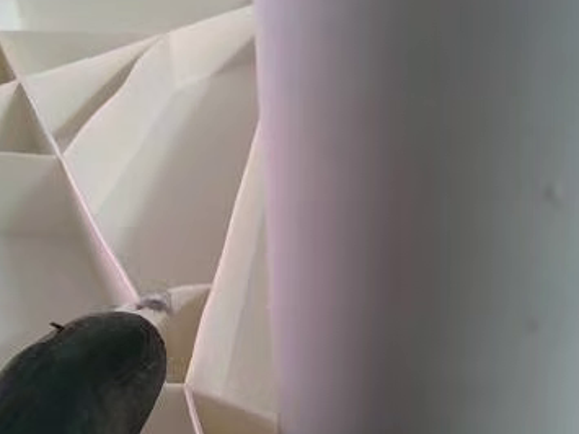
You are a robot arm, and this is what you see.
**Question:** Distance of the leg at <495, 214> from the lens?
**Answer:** It's roughly 5.1 centimeters from the lens.

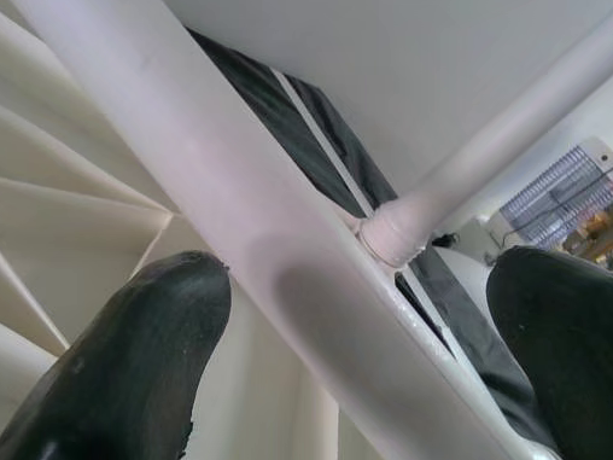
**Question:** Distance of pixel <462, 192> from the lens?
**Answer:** It's roughly 37.2 centimeters from the lens.

